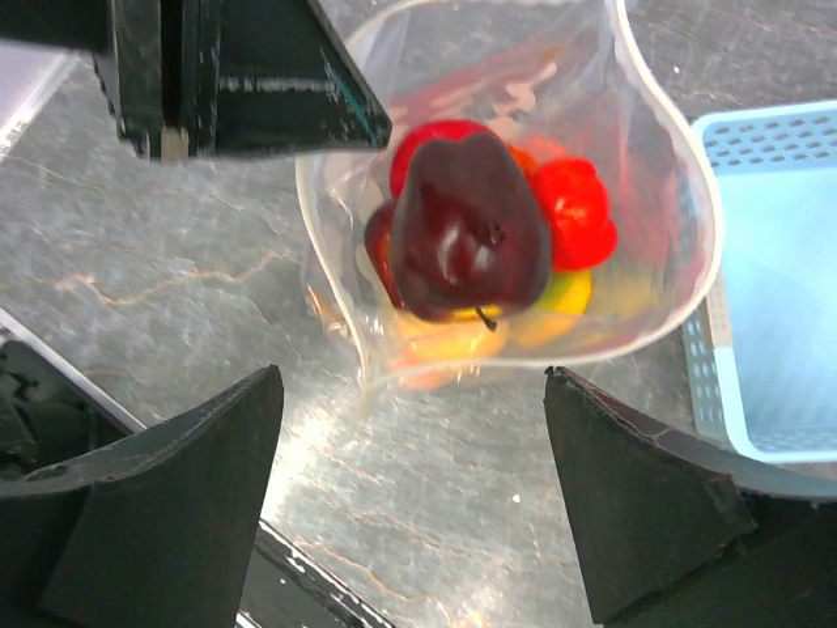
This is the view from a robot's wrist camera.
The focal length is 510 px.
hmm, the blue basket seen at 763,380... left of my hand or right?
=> right
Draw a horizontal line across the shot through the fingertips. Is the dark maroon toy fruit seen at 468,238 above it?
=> yes
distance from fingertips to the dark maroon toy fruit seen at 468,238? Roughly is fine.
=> around 8 cm
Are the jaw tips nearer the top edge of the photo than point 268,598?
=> yes
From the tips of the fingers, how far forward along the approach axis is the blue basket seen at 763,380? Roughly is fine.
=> around 11 cm
